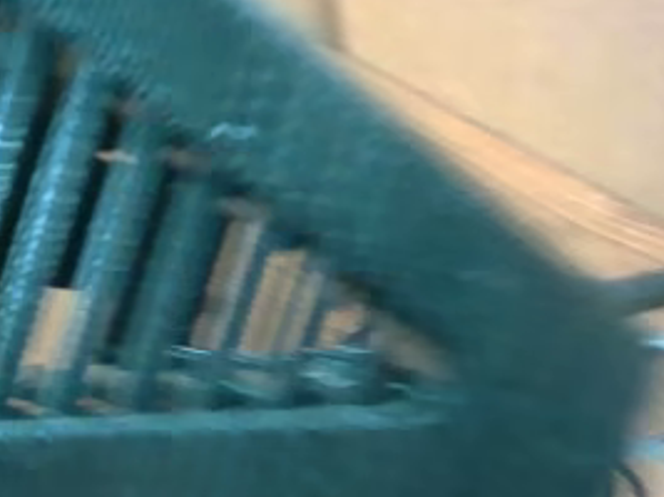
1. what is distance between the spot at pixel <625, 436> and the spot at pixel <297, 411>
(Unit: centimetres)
about 2.2 centimetres
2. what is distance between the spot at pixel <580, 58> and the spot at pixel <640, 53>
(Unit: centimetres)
about 6.4 centimetres
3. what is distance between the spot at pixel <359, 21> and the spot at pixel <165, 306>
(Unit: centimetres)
about 97.3 centimetres
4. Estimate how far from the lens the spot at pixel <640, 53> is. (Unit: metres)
about 0.644 metres
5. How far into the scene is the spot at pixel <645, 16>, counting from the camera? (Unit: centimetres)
about 62.5 centimetres
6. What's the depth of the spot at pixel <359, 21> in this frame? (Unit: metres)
about 0.994 metres
